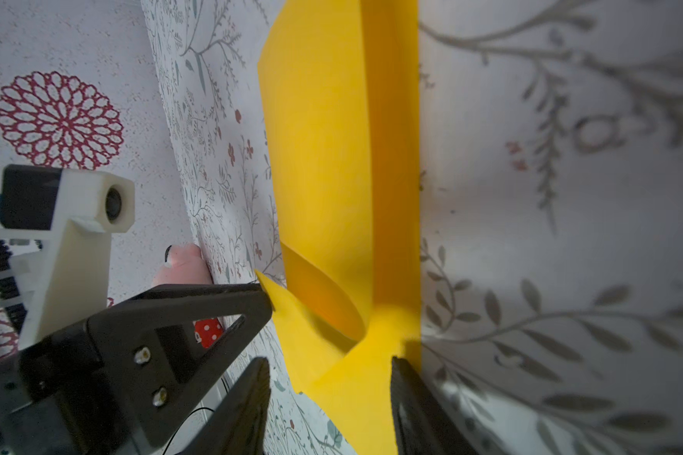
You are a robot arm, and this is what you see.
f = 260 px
Moving straight along its axis, the tool tip reaches the level of the plush toy after 0.277 meters.
The yellow paper at pixel (338,58) lies ahead of the gripper tips, along the gripper axis, by 0.036 meters.
I need to move sideways to line up with the plush toy, and the move is 0.228 meters to the left.
